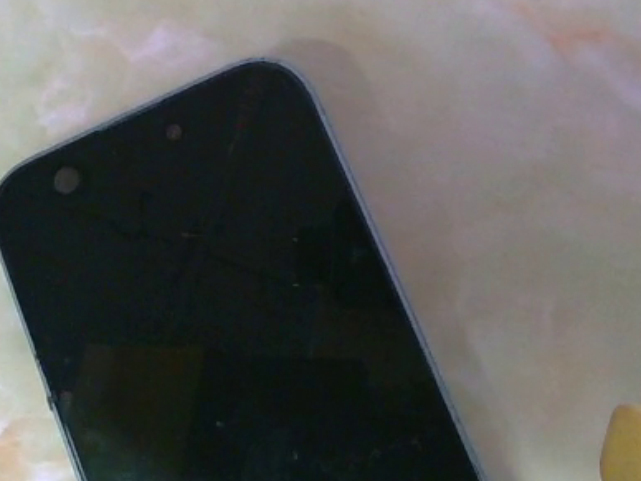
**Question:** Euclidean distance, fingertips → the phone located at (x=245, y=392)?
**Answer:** That's about 29 mm.

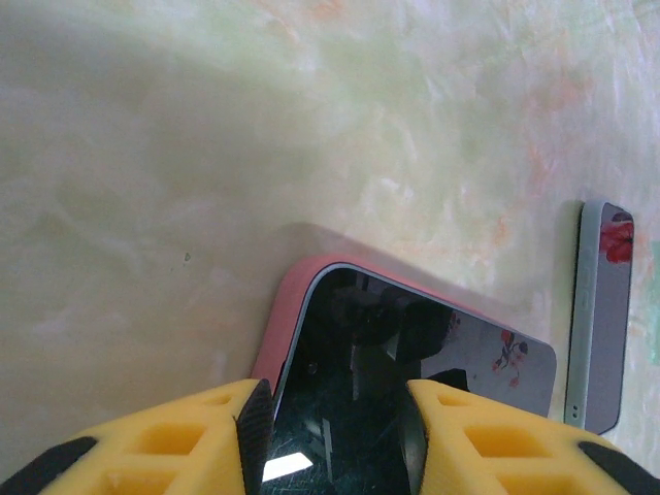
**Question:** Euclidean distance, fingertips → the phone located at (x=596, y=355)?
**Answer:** That's about 221 mm.

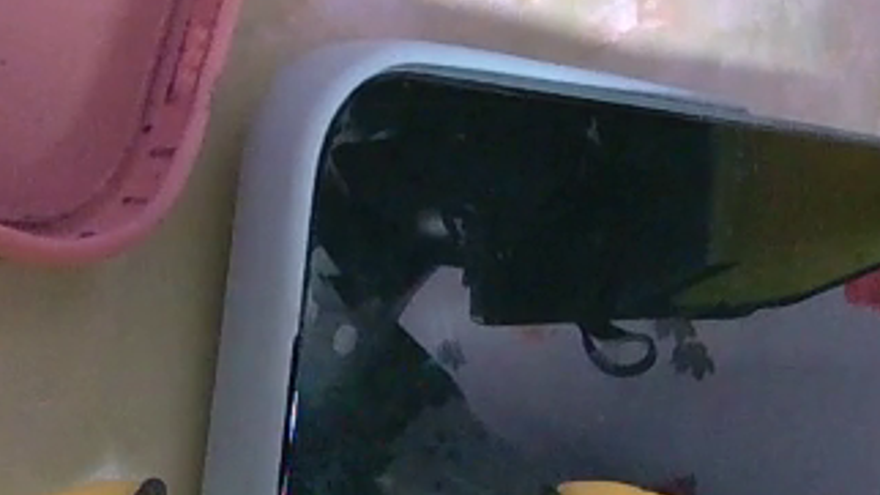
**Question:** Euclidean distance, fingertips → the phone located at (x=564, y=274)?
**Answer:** That's about 45 mm.

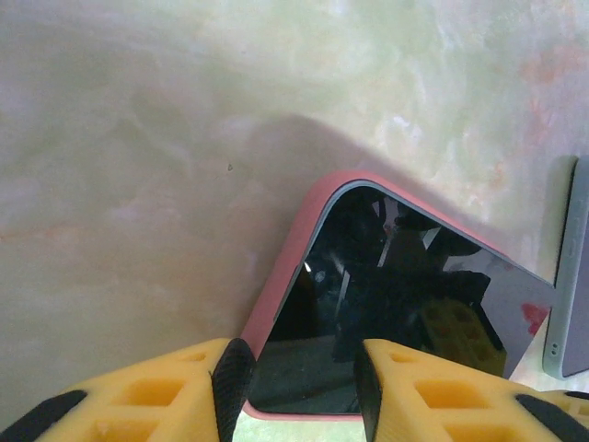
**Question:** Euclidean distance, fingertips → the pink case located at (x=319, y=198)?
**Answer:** That's about 37 mm.

